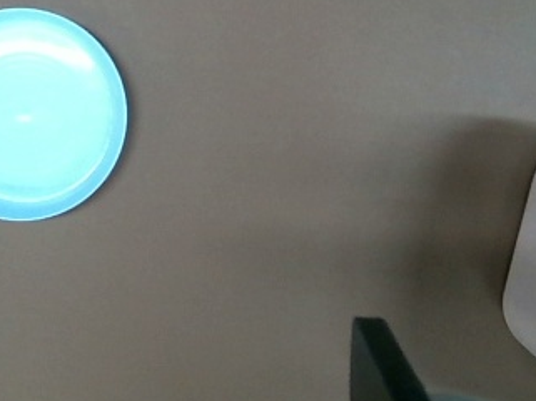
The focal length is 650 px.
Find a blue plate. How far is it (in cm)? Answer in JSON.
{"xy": [19, 102], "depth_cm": 57.3}
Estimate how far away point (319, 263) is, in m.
0.589
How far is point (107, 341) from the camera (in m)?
0.586
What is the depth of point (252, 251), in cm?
58.7
